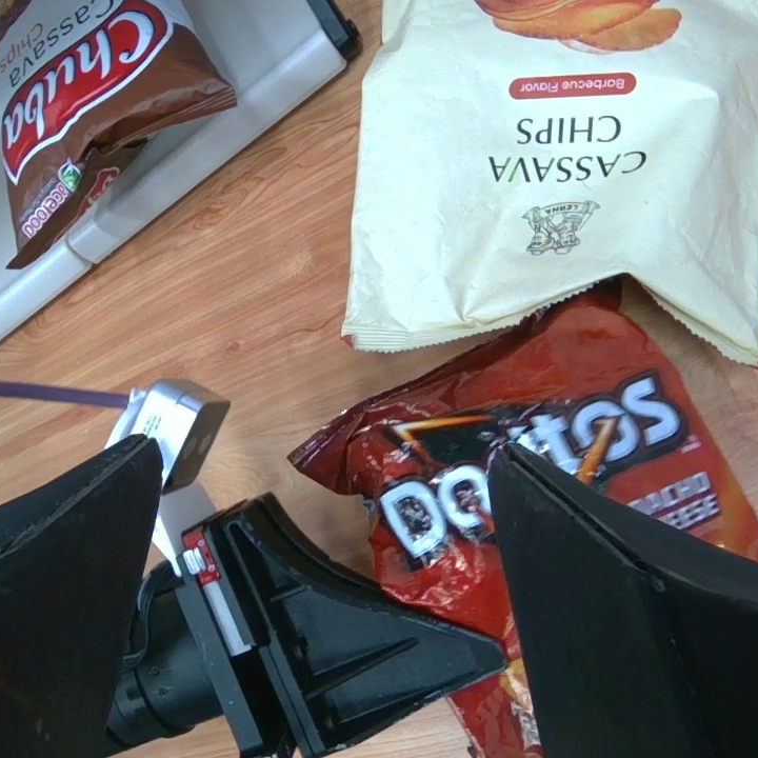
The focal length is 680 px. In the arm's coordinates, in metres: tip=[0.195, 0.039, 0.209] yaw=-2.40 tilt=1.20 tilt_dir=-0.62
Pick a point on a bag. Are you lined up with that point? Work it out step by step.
Bag: pixel (565, 114)
Where the gripper would land, going straight down: (524, 511)
Error right in the picture ≈ 0.045 m
Error up in the picture ≈ 0.161 m
Picture right, in the arm's axes = (cos(yaw), sin(yaw)) = (cos(-2.40), sin(-2.40)) = (-0.737, -0.675)
Picture up, in the arm's axes = (-sin(yaw), cos(yaw)) = (0.675, -0.737)
Move = error right × picture right + error up × picture up = 0.045 × (-0.737, -0.675) + 0.161 × (0.675, -0.737) = (0.076, -0.149) m
Goal = tip + move = (0.195, 0.039) + (0.076, -0.149) = (0.271, -0.110) m
Distance to move = √(0.076² + (-0.149)²) = 0.167 m
Lined up (within 0.02 m)? 0.167 ≥ 0.02, so no
